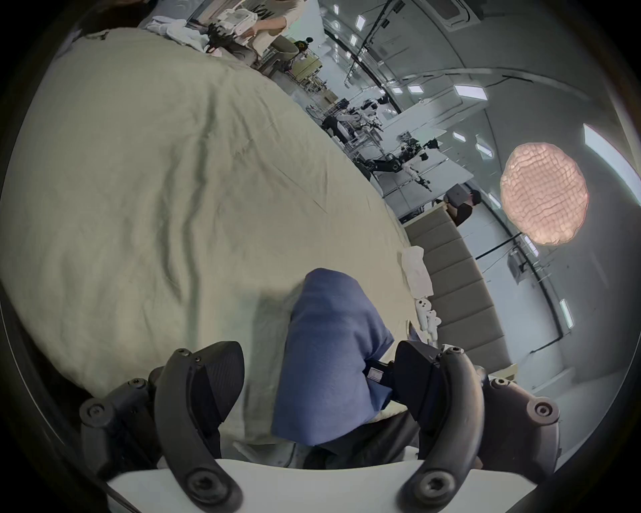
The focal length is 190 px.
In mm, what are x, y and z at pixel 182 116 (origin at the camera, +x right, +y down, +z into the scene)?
(-202, -205, 176)

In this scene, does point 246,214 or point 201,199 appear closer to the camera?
point 201,199

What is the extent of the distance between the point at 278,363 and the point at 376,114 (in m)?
4.607

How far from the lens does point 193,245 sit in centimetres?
14.5

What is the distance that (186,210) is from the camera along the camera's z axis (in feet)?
0.490

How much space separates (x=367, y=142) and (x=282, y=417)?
4.858 meters

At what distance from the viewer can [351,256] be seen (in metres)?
0.393

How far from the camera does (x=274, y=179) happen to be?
0.294 m

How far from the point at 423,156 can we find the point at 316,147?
241.9cm

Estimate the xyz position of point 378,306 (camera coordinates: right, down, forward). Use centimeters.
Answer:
(12.8, 11.0, 39.9)

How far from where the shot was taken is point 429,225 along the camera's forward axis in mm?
1190

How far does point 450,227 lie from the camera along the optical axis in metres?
1.056

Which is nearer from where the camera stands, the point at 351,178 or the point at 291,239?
the point at 291,239

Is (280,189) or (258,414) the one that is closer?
(258,414)

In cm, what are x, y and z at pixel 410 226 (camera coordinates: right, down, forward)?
(67.6, -22.8, 131.6)

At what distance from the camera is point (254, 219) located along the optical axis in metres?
0.220

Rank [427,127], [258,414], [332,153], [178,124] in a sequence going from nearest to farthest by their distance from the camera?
[258,414] < [178,124] < [332,153] < [427,127]

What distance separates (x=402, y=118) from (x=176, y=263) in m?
6.479

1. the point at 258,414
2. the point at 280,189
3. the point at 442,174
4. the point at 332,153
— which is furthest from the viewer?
the point at 442,174

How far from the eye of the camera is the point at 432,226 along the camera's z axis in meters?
1.164

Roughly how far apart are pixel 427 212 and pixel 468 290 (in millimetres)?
699

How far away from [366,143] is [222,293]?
478.6 cm

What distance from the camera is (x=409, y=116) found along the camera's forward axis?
4266mm
